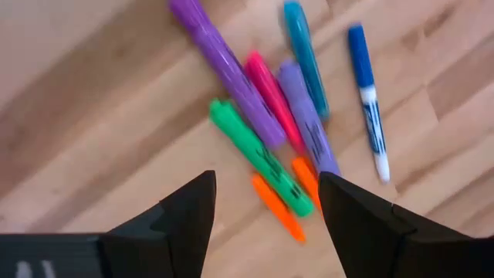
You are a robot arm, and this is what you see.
Which lies at a shorter distance from the camera: the orange marker at pixel <268, 195> or the purple marker at pixel <245, 92>?
Answer: the purple marker
How far does the green marker at pixel <224, 115> lie from the point of view of this shot? Give it in centimetres. Round it.
Answer: 17cm or so.
Would the green marker at pixel <224, 115> make it through a 4cm-wide passage?
Answer: yes
